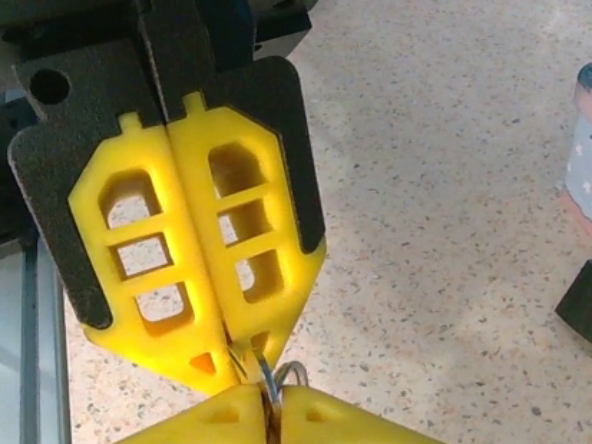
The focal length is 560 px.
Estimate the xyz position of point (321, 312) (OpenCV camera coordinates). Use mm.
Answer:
(12, 45, 280)

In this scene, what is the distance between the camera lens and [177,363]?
4.30 inches

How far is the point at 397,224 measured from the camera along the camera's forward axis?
315 mm

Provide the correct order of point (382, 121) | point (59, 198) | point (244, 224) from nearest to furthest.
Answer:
point (59, 198), point (244, 224), point (382, 121)

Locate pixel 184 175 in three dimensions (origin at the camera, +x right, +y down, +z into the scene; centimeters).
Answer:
(-2.0, -0.8, 10.0)

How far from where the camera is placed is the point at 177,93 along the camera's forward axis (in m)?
0.095

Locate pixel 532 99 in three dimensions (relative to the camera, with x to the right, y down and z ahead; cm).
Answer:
(15.5, -8.1, 37.5)

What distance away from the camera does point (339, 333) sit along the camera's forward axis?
27.0 cm

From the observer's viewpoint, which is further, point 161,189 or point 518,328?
point 518,328

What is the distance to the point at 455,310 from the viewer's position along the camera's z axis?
270 millimetres

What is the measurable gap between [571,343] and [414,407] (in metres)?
0.074

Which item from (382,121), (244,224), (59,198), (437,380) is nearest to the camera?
(59,198)

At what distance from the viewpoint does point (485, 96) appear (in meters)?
0.386

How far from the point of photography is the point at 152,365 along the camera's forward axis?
10.7 centimetres

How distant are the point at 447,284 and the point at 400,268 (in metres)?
0.025

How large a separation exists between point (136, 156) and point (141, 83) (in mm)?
13

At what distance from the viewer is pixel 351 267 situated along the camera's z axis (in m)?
0.298

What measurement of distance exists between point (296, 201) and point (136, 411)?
18.9cm

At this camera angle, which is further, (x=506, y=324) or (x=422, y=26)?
(x=422, y=26)

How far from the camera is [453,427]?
23.0 centimetres

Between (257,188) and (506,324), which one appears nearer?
(257,188)

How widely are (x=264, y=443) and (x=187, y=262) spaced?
0.041 m

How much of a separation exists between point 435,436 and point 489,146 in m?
0.188
